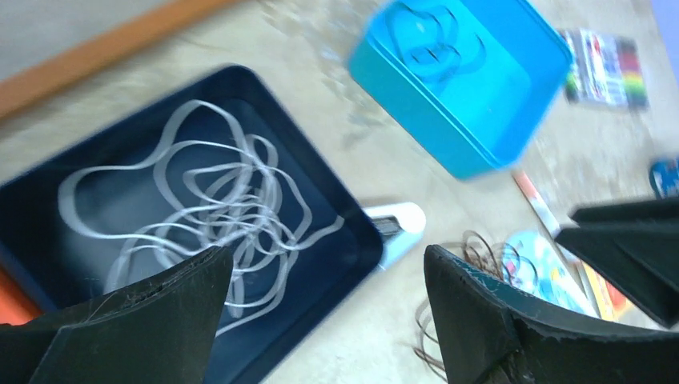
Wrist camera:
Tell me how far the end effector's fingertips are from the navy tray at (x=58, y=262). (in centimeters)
Approximately 20.2 cm
